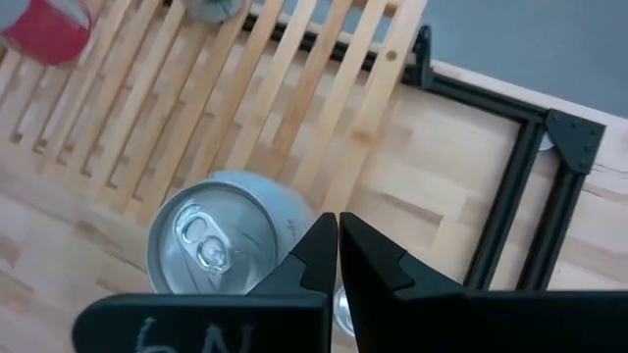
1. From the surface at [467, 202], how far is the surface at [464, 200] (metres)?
0.004 m.
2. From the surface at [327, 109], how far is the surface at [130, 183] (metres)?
0.171 m.
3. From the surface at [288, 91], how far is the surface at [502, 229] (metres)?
0.281 m.
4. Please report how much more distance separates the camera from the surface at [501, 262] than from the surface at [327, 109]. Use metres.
0.116 m.
